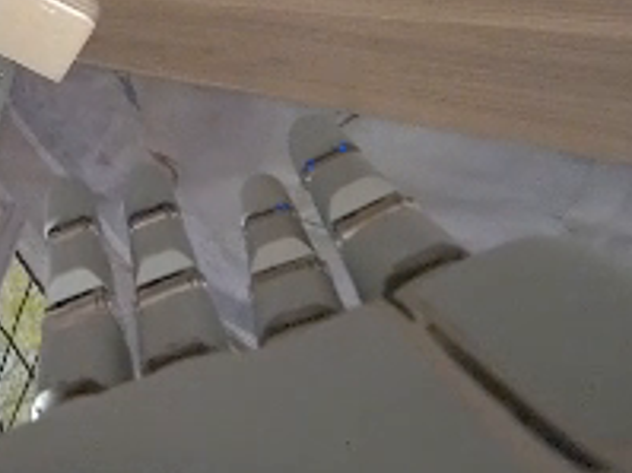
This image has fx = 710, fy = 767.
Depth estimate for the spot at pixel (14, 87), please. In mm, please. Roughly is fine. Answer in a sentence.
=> The distance from the camera to the spot at pixel (14, 87) is 859 mm.
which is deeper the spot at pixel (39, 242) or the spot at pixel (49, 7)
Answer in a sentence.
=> Of the spot at pixel (39, 242) and the spot at pixel (49, 7), the more remote from the camera is the spot at pixel (39, 242).
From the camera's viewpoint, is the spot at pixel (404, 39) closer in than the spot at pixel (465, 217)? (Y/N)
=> Y.
